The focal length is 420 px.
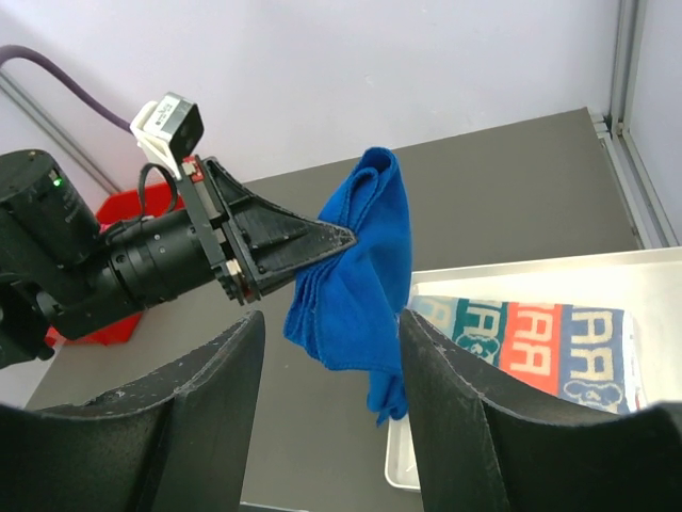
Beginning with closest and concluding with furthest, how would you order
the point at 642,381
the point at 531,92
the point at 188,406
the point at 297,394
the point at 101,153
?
the point at 188,406 → the point at 642,381 → the point at 297,394 → the point at 531,92 → the point at 101,153

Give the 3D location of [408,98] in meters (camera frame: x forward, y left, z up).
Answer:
(0.822, -0.134, 0.318)

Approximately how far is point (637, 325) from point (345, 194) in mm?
403

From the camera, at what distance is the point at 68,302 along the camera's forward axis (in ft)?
0.843

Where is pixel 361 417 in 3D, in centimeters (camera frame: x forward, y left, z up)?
(56.1, -2.8, -21.3)

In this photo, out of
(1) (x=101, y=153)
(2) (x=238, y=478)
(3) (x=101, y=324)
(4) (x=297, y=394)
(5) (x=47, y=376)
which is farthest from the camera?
(1) (x=101, y=153)

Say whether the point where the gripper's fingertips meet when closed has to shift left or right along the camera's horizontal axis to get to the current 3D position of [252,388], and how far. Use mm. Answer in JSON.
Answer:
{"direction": "left", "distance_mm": 23}

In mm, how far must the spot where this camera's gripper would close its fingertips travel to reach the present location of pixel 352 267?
156

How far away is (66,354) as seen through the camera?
0.896m

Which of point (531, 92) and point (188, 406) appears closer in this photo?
point (188, 406)

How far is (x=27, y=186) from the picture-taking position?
21.2 centimetres

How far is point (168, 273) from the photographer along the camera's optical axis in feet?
0.896

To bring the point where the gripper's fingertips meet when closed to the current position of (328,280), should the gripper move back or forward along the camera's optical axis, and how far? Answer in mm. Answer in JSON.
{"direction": "forward", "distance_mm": 147}

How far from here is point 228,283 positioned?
0.909 ft

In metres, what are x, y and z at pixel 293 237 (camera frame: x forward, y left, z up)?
(0.301, 0.034, 0.016)

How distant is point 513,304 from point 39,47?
1.035m

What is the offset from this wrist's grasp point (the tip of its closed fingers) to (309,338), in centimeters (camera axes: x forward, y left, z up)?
(14.0, 1.8, -3.4)

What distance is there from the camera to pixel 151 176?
1116 mm

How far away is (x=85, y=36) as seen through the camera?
825 mm

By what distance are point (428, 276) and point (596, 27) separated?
502 mm

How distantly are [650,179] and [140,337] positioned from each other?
0.972 m

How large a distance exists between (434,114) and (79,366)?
0.893 metres

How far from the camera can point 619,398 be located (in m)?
0.410

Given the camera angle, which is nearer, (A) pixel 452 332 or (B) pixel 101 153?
(A) pixel 452 332

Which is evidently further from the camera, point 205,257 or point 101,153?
point 101,153

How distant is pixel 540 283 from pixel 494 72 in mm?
425

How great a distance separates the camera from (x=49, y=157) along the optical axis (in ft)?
0.758
